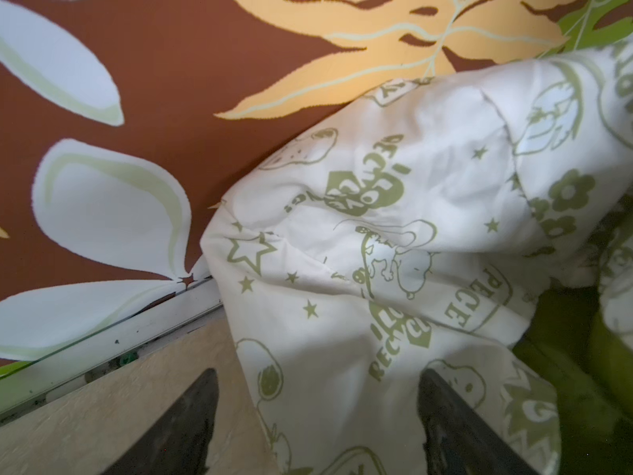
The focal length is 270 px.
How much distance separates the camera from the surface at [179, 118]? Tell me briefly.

The surface at [179, 118] sits 11.6 cm from the camera.

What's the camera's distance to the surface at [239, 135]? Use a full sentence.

The surface at [239, 135] appears at a camera distance of 13.4 cm.

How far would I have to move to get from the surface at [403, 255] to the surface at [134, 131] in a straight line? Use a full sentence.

Measured point to point, the surface at [403, 255] and the surface at [134, 131] are 13.0 cm apart.

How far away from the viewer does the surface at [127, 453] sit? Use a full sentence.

The camera sees the surface at [127, 453] at a depth of 6.2 cm.

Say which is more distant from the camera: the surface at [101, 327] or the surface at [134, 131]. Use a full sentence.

Between the surface at [101, 327] and the surface at [134, 131], the more distant from the lens is the surface at [101, 327].

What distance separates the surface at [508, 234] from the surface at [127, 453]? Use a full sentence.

From the surface at [508, 234] to the surface at [127, 453] it is 15.0 cm.

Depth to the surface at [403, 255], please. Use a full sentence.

Relative to the camera, the surface at [403, 255] sits at a depth of 13.1 cm.

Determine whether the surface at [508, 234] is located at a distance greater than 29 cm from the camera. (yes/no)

No.

